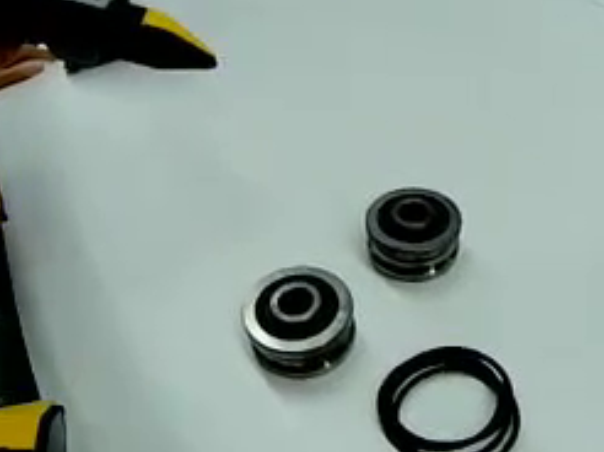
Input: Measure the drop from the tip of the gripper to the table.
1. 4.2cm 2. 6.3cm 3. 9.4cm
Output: 1
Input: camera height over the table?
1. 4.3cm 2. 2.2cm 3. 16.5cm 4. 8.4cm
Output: 3
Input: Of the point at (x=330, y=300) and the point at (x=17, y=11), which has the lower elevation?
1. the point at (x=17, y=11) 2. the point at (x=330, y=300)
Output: 2
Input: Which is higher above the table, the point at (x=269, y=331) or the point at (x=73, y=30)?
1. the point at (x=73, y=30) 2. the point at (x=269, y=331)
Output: 1
